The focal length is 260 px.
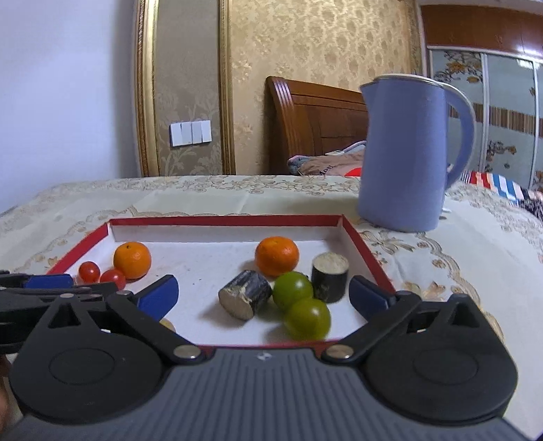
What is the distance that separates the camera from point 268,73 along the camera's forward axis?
3.790ft

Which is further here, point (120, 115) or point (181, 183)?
point (120, 115)

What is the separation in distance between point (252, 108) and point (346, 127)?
63.8cm

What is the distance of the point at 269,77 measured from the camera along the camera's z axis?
3.748 feet

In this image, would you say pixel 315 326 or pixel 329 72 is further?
pixel 329 72

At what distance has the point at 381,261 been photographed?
0.921ft

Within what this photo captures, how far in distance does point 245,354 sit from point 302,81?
150.0 cm

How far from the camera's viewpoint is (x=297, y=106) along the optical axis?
1.22 metres

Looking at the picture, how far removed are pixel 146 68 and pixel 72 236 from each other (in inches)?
28.52

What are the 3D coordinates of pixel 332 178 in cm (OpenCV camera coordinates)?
(14.8, -10.2, 61.7)

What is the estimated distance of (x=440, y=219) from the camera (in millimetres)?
388

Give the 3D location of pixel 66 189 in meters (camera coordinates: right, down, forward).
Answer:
(-0.614, -0.089, 0.597)

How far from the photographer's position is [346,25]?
139.1cm

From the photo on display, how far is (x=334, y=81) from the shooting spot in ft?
4.80

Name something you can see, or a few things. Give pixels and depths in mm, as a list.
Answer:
- red-rimmed white tray (222,220): 317 mm
- blue kettle (403,157): 331 mm

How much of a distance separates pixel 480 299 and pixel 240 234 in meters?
0.29

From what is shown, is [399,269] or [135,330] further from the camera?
[399,269]

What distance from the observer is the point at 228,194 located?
506 mm
